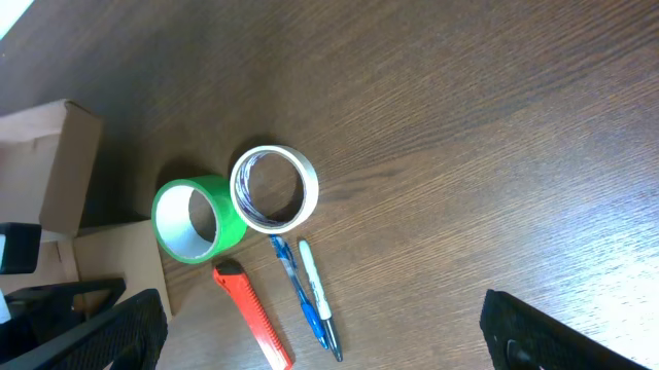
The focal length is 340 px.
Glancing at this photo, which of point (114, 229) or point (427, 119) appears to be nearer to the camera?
point (427, 119)

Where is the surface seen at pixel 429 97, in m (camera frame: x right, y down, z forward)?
(0.094, -0.079, 0.303)

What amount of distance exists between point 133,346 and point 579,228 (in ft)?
1.07

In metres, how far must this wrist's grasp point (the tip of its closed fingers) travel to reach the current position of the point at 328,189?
0.25

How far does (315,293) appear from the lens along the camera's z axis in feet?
1.16

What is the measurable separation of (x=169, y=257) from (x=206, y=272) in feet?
0.19

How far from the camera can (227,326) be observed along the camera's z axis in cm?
40.7

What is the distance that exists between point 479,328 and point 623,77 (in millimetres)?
243

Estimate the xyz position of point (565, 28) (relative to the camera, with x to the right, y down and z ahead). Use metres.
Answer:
(0.192, -0.125, 0.265)

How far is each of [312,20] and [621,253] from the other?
0.34m

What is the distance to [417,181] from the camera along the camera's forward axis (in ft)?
1.03

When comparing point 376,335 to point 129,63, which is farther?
point 129,63

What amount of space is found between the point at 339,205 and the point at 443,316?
5.84 inches

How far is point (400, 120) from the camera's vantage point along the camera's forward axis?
31.4 centimetres

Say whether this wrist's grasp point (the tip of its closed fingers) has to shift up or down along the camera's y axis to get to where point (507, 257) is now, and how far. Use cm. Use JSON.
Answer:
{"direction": "down", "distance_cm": 3.2}

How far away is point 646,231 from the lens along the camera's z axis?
265 millimetres

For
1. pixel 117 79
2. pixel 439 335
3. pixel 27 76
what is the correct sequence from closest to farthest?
pixel 439 335 → pixel 117 79 → pixel 27 76

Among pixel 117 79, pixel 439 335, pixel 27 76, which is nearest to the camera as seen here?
pixel 439 335

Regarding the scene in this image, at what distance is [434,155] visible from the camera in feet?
1.01

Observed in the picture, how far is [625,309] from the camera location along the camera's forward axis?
276 millimetres

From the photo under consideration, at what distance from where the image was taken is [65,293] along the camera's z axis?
0.29 metres

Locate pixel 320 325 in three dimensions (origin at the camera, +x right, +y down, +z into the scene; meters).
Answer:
(-0.006, 0.154, 0.361)

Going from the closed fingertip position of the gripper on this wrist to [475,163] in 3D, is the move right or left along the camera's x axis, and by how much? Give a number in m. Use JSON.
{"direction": "right", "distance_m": 0.133}

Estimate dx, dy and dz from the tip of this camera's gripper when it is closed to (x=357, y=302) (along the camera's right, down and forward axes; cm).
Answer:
(3.3, 9.0, 25.5)

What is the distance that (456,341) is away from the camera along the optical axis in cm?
32.3

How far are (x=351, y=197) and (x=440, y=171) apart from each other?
0.291 feet
